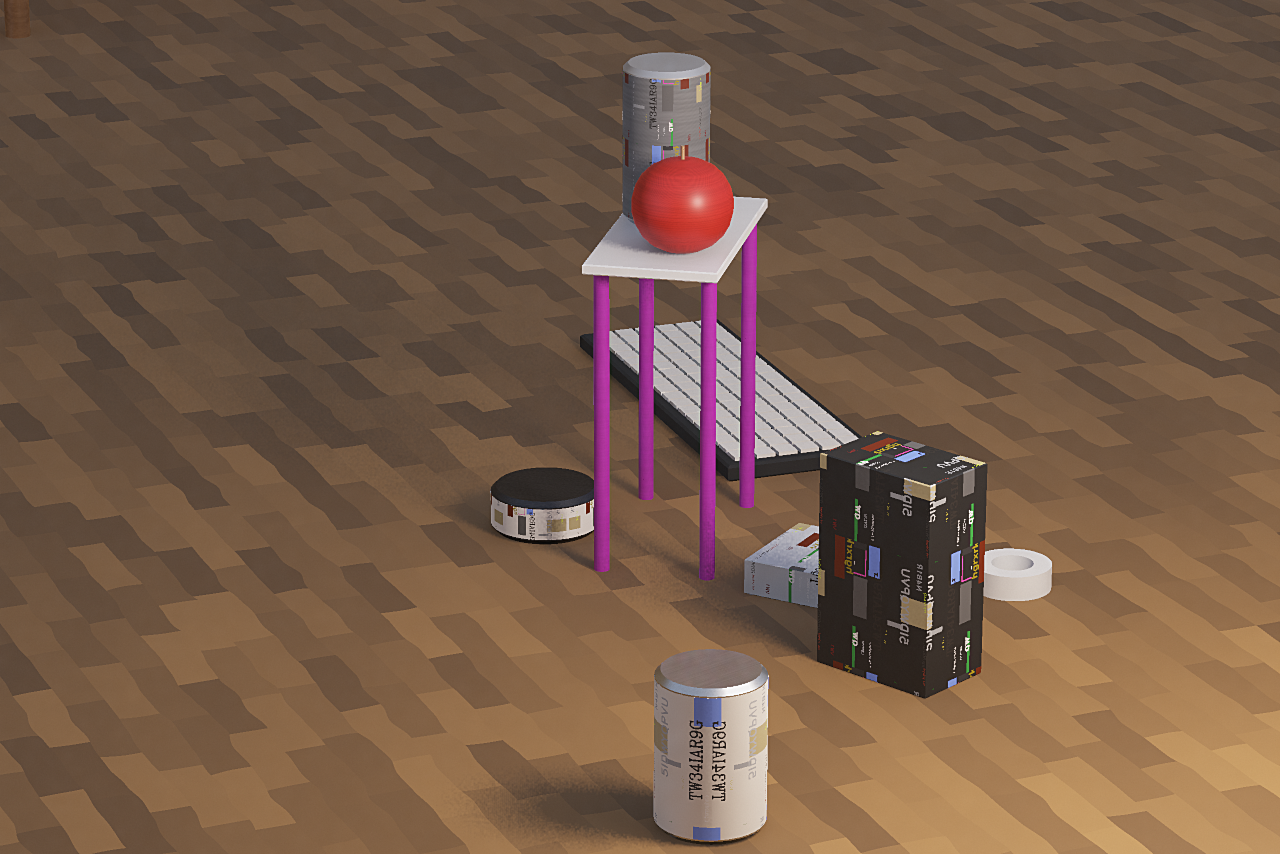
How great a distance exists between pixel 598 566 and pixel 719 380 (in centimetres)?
40.9

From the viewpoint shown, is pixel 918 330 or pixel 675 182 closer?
pixel 675 182

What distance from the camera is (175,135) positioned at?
171.07 inches

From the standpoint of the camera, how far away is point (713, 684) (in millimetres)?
2711

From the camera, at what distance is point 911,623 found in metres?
2.957

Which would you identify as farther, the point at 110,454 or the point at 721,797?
the point at 110,454

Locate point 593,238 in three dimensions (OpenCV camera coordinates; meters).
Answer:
(-0.044, -0.179, 4.006)

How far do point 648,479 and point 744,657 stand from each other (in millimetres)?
595

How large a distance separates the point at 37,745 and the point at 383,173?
1.415m

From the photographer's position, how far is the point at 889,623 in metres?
2.971

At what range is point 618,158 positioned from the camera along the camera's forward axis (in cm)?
426.6

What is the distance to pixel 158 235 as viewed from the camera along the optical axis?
4.014 metres

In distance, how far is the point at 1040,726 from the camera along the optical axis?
2.922m

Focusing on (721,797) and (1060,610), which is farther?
(1060,610)

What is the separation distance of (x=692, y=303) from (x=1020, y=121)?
71.0 cm

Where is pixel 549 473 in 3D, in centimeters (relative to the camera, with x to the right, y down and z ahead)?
(-7.1, 3.6, 329.7)

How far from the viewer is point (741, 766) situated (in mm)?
2724

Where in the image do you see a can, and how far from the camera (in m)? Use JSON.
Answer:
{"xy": [543, 505], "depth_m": 3.236}
